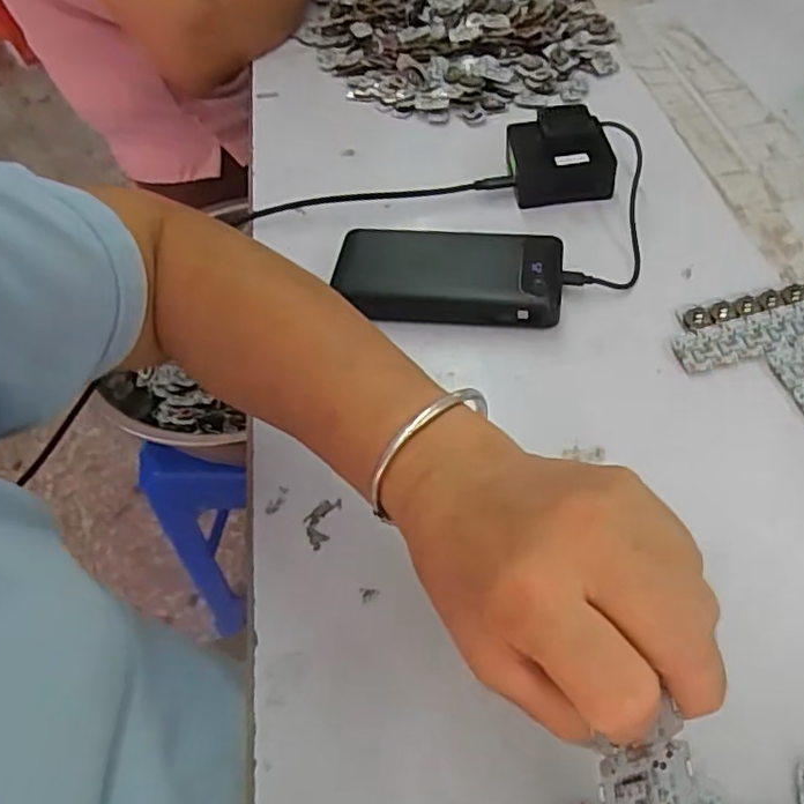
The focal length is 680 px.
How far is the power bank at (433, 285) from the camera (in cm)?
47.0
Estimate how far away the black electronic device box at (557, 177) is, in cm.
54.2
